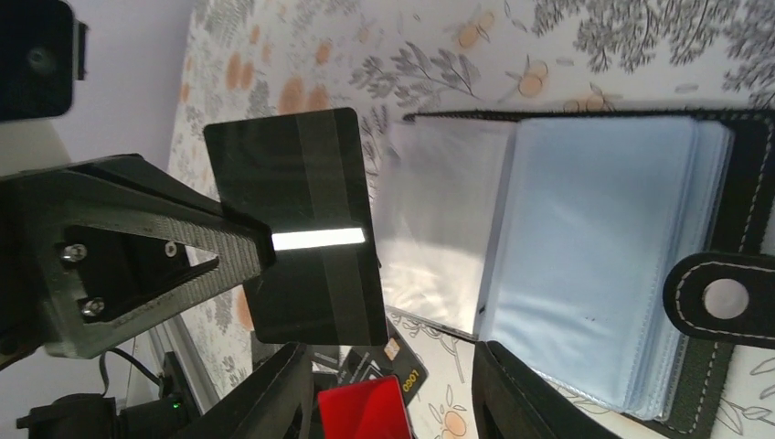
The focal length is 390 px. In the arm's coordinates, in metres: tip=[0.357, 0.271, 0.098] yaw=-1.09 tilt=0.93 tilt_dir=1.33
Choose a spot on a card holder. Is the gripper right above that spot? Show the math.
Card holder: pixel (738, 229)
Where the gripper would land: (543, 328)
Gap right in the picture ≈ 0.057 m
Gap up in the picture ≈ 0.033 m
Picture right, in the arm's axes = (cos(yaw), sin(yaw)) = (cos(-1.09), sin(-1.09)) = (0.462, -0.887)
Picture up, in the arm's axes = (-sin(yaw), cos(yaw)) = (0.887, 0.462)
Move = gap right * picture right + gap up * picture up = 0.057 * (0.462, -0.887) + 0.033 * (0.887, 0.462) = (0.056, -0.035) m
New position = tip + move = (0.357, 0.271) + (0.056, -0.035) = (0.413, 0.236) m
Distance to move = sqrt(0.056^2 + (-0.035)^2) = 0.066 m
Lined up (within 0.02 m)? 0.066 >= 0.02, so no
